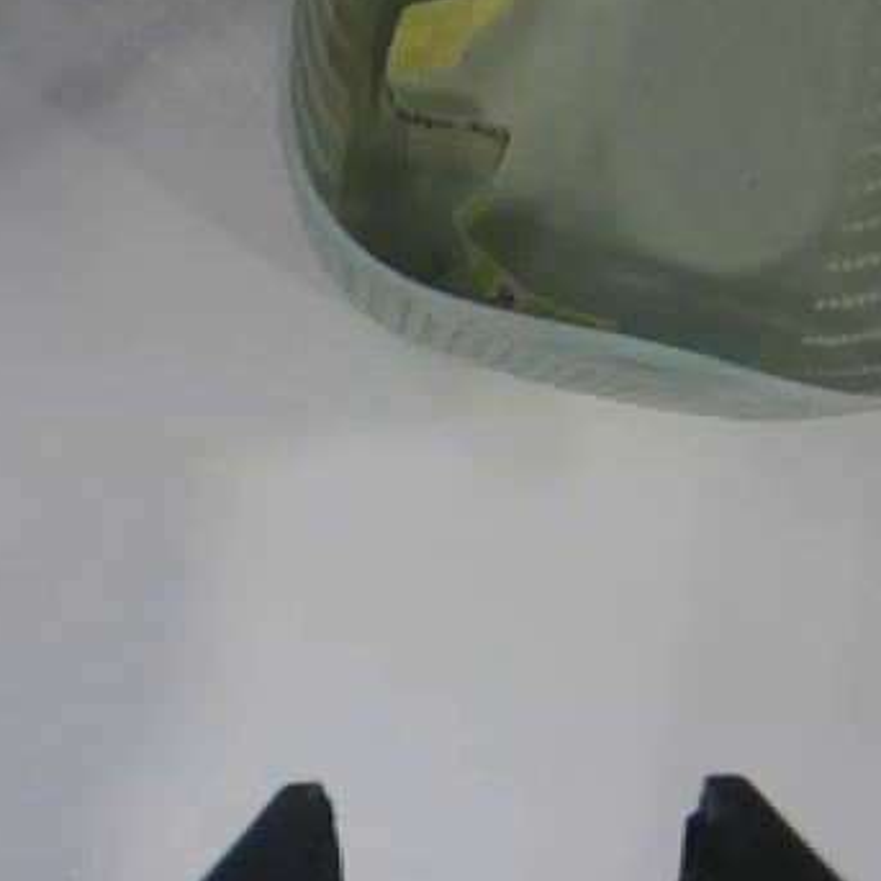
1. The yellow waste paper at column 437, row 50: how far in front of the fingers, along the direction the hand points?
23.5cm
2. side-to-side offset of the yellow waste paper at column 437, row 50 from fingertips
left: 1.2cm
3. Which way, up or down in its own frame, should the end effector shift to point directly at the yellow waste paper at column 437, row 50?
up
